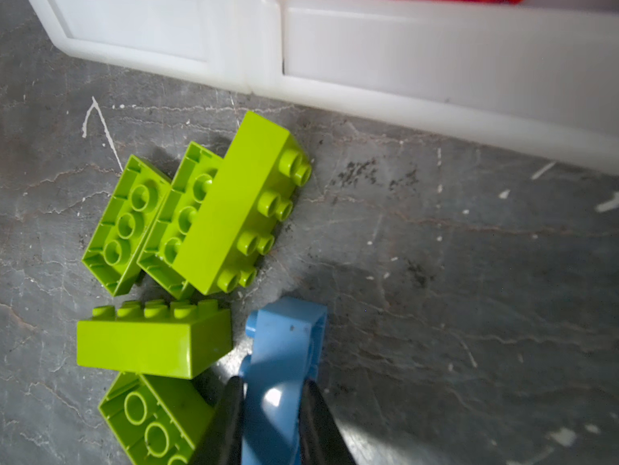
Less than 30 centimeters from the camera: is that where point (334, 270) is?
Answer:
yes
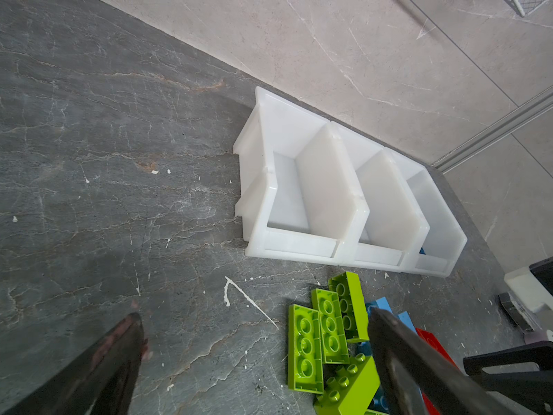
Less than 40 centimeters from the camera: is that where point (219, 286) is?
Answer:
yes
